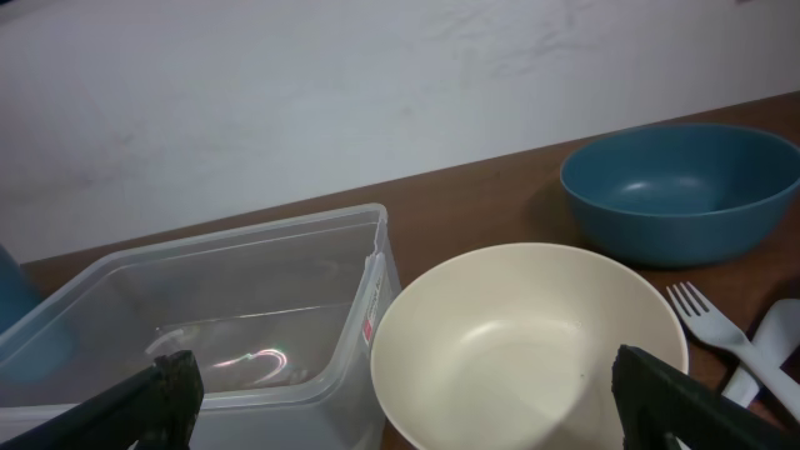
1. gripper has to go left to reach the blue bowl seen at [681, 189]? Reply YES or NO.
NO.
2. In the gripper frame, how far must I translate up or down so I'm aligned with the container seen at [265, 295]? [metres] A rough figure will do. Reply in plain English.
The up/down move of the end effector in its own frame that lines it up with the container seen at [265, 295] is 0.17m down.
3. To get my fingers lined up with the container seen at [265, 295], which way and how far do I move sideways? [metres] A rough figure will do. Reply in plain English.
To be in line with the container seen at [265, 295], the fingertips should slide 0.14m to the left.
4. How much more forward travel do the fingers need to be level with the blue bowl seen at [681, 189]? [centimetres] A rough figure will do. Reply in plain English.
The fingertips would come level with the blue bowl seen at [681, 189] after a forward move of 31cm.
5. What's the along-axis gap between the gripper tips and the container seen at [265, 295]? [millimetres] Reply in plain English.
Projected onto the approach axis, the distance from the fingertips to the container seen at [265, 295] comes to 274mm.
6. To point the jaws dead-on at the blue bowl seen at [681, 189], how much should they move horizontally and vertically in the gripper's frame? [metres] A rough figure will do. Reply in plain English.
The in-plane displacement from the gripper axis to the blue bowl seen at [681, 189] amounts to 0.28m to the right and 0.06m down.
